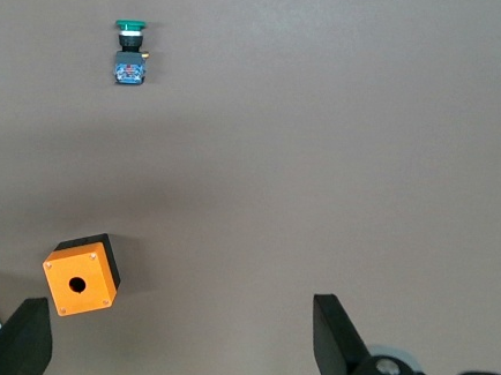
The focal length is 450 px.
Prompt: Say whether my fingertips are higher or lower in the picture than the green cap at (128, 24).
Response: lower

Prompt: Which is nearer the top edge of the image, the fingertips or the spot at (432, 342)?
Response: the fingertips

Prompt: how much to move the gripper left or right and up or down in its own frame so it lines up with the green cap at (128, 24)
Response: 3.4 inches to the left, 6.2 inches up

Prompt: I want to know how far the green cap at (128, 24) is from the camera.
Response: 21.6 inches

